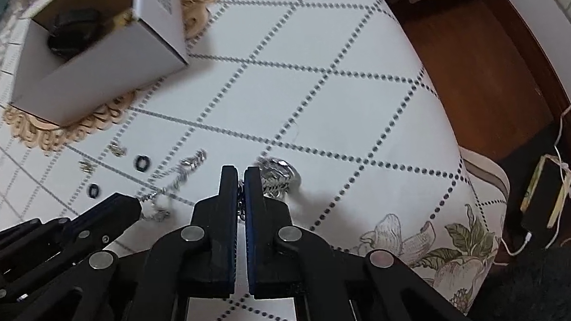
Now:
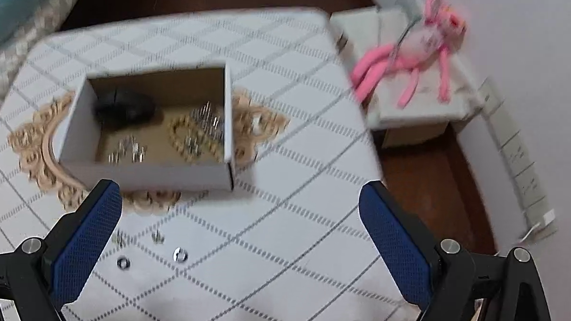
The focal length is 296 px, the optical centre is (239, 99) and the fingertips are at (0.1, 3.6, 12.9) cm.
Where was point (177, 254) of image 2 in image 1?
[137, 163]
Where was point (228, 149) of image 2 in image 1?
[140, 6]
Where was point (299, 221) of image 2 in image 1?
[277, 75]
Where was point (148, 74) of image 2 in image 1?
out of view
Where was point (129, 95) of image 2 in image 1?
[71, 15]
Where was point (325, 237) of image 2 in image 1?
[319, 88]
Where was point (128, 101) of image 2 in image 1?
[71, 21]
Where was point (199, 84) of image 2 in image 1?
out of view
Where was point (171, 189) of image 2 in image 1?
[124, 89]
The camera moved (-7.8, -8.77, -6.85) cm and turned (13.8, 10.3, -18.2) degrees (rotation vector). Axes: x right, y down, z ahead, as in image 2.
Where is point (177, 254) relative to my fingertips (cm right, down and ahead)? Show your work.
Match in image 1: (137, 163)
Lens distortion: significant, but it mostly cancels in the depth
Corrected for the turn = (137, 163) rotated by (-13.8, -10.3, 18.2) degrees = (32, 200)
Disparity in x = 32 - 177 = -145 px
Pixels from centre = 32 - 239 = -207 px
Depth = (focal length * move right - pixels from centre * move ahead) / disparity = (296 * (-7.8) - (-207) * (-6.85)) / (-145) = (-2308.8 - 1417.95) / (-145) = -3726.75 / (-145) = 25.7 cm
Right of the camera ~ -6.1 cm
Down from the camera ~ 15.2 cm
From the fingertips = (right, down, depth) - fingertips = (-6.1, 15.2, 25.7) - (0.1, 3.6, 12.9) = (-6.2, 11.6, 12.8) cm
Is that point where the fingertips would close? no
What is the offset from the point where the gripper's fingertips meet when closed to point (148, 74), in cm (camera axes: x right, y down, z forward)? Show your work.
Match in image 1: out of view, so can't triangulate
Estimated depth ~ 33.1 cm
Right of the camera ~ -10.5 cm
Down from the camera ~ -2.9 cm
From the fingertips = (right, down, depth) - fingertips = (-10.5, -2.9, 33.1) - (0.1, 3.6, 12.9) = (-10.6, -6.5, 20.2) cm
Is that point where the fingertips would close? no
